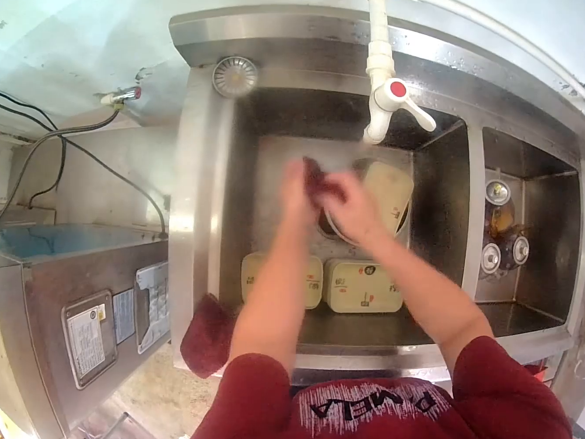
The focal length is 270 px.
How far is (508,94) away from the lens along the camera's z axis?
339 mm

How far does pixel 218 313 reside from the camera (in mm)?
429

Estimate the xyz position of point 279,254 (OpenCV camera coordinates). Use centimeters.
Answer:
(-1.9, 5.1, 39.1)

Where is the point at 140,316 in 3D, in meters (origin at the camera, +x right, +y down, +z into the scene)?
(-0.286, 0.177, 0.422)

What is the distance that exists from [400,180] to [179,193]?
0.495 m

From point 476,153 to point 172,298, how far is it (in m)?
0.632

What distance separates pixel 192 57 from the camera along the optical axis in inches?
15.47

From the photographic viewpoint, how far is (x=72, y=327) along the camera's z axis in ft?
0.788

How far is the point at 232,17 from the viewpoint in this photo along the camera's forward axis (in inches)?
14.61

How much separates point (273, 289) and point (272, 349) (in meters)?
0.083

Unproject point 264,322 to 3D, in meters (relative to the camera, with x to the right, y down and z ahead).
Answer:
(-0.036, 0.136, 0.338)

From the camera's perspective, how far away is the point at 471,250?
426mm

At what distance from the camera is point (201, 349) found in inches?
15.89

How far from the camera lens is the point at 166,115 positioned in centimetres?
71.9

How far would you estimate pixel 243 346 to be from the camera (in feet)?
1.072

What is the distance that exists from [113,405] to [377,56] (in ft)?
6.647
